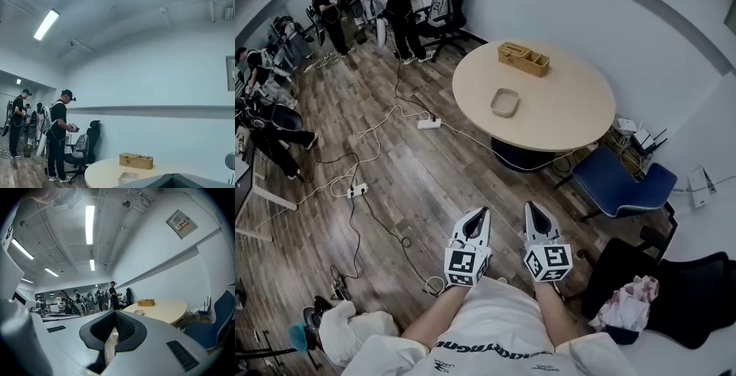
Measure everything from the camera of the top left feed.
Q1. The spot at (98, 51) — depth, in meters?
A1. 3.303 m

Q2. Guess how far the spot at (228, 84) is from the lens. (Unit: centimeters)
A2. 106.1 cm

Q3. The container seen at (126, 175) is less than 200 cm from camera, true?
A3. Yes

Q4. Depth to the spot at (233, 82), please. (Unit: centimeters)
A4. 102.5 cm

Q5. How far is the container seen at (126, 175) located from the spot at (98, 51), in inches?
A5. 125.0 in

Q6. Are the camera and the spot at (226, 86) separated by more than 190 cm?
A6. No

